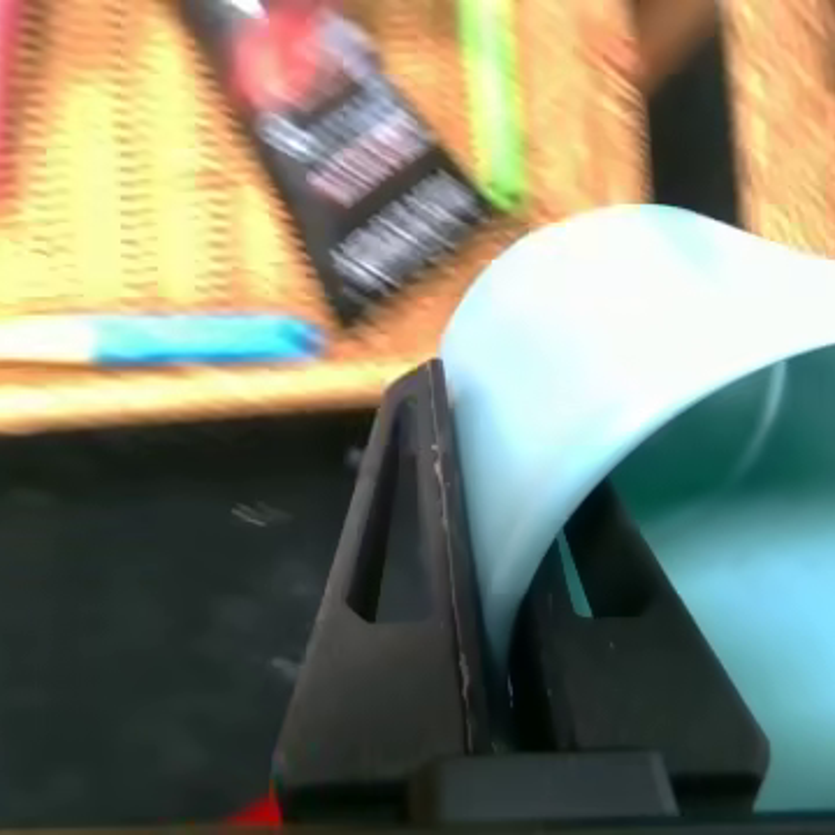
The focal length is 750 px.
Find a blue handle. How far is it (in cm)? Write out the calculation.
Position in the image: (219, 337)
Edges: (96, 340), (321, 340)
Size in pixels = 321 − 96 = 225 px
True size ≈ 7.4 cm
Distance = focal length × true size / size in pixels = 750 × 7.4 / 225 = 24.7 cm
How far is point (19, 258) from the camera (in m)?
0.258
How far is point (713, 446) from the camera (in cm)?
15.5
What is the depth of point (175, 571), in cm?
26.7
